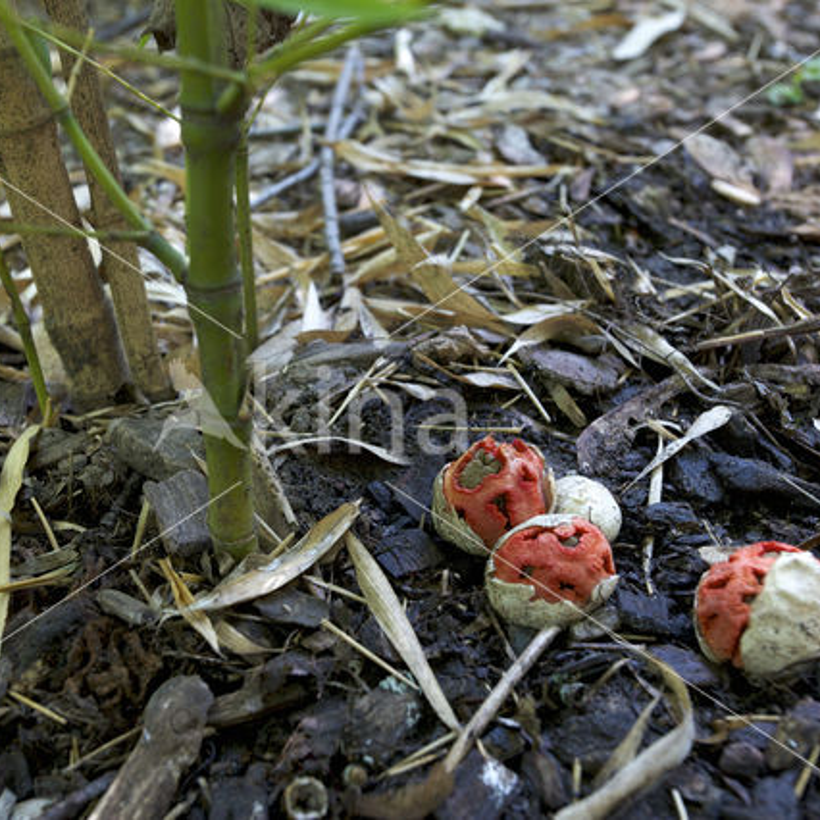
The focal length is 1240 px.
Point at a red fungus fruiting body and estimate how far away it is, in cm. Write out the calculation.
Location: (742, 595)
Edges: (699, 634), (799, 549)
Size in the image = sqrt((799 - 699)^2 + (634 - 549)^2) = 131 px
Real size: about 3.7 cm
Distance from the camera = focal length * real size / size in the image = 1240 * 3.7 / 131 = 35.0 cm
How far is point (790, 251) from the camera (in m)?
0.567
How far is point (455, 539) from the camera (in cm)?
40.1
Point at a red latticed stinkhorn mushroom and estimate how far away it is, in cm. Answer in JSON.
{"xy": [767, 609], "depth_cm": 34.5}
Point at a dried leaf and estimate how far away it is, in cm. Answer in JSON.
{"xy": [2, 536], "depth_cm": 39.8}
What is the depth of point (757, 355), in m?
0.476
